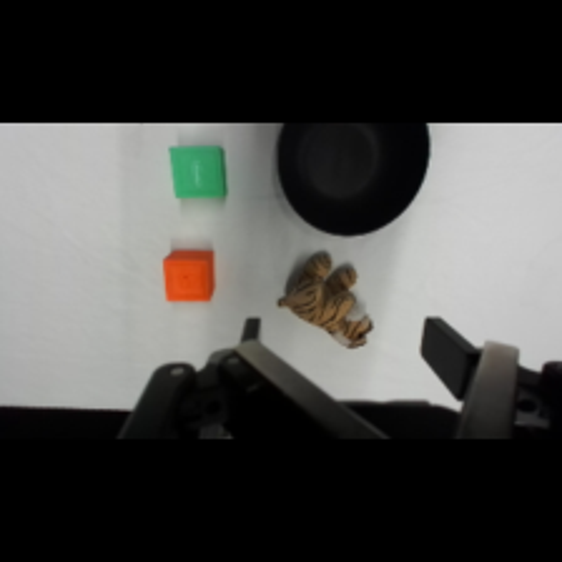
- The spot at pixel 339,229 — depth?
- About 376 millimeters.
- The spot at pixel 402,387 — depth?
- About 523 millimeters.
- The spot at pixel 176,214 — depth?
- About 407 millimeters.
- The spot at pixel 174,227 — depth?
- About 412 millimeters.
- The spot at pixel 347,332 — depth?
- About 422 millimeters.
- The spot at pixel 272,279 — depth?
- About 446 millimeters.
